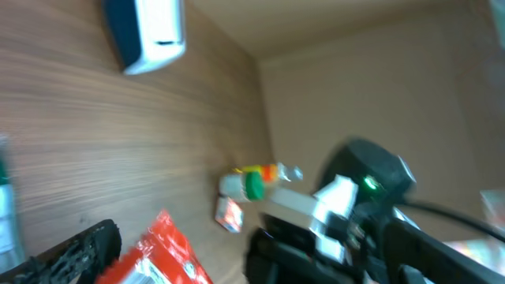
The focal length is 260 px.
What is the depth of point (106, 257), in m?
0.09
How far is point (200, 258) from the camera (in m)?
0.46
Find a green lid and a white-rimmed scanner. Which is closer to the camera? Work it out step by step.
Green lid: pixel (255, 186), depth ≈ 55.1 cm
White-rimmed scanner: pixel (144, 20), depth ≈ 32.3 cm
Compare the depths: 32.3 < 55.1
Closer: white-rimmed scanner
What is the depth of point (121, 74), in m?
0.36
